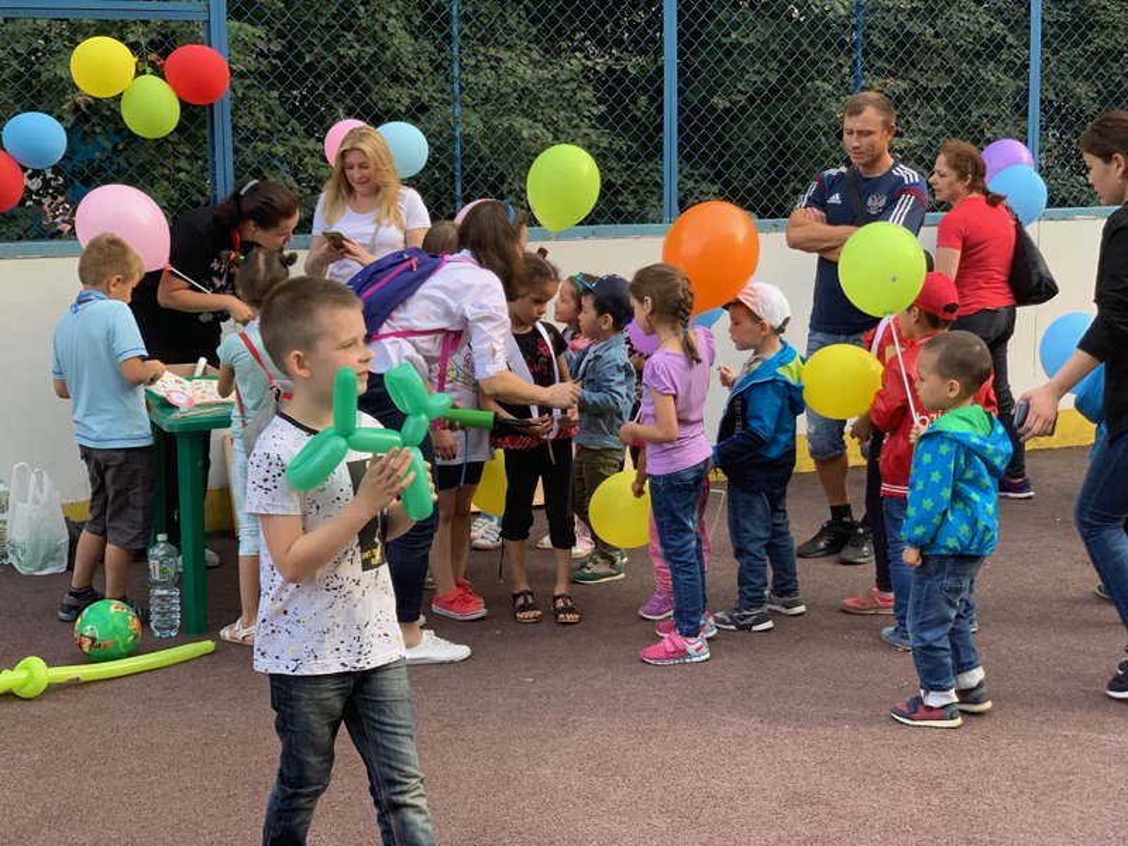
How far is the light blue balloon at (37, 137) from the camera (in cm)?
664.8
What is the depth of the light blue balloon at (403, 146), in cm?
715.2
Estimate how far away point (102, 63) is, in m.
6.715
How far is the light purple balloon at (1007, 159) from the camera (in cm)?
862.5
